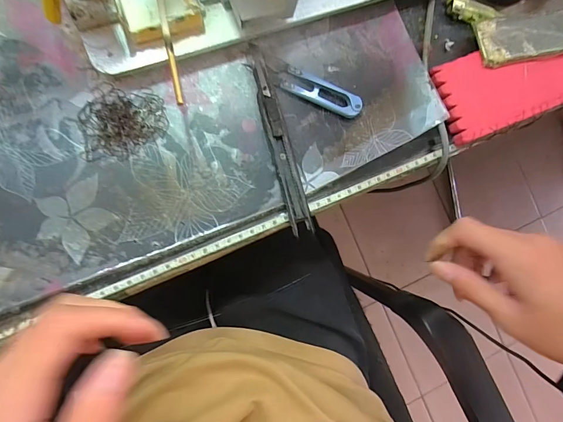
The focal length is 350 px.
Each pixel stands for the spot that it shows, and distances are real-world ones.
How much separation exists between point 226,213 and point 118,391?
14.4 cm

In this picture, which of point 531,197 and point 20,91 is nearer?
point 20,91

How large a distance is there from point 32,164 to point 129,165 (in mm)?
68

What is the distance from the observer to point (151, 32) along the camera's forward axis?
0.246 meters

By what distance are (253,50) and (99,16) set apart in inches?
4.44

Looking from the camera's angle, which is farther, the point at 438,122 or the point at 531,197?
the point at 531,197

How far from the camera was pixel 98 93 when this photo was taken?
0.881 ft

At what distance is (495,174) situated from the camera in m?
1.088

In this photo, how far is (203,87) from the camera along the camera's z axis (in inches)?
11.15

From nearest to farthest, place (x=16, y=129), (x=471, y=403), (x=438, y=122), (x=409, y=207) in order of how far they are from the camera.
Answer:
1. (x=16, y=129)
2. (x=438, y=122)
3. (x=471, y=403)
4. (x=409, y=207)

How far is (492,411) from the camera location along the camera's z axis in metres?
0.343

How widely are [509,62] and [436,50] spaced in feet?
0.213

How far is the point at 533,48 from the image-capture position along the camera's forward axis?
0.319m

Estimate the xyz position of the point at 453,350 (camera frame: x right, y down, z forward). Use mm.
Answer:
(172, 139, 348)

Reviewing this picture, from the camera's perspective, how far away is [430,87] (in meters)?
0.306

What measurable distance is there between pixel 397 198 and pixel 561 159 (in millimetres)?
552

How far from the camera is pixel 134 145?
27.0 cm

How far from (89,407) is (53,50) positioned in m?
0.251

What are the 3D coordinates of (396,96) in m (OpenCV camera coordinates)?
(0.102, -0.102, 0.310)

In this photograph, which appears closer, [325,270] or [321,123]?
[321,123]

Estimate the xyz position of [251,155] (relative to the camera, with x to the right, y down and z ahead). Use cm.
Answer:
(-2.4, -4.6, 28.6)

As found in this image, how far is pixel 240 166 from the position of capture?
28.4 centimetres

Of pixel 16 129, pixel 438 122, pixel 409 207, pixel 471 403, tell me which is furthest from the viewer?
pixel 409 207
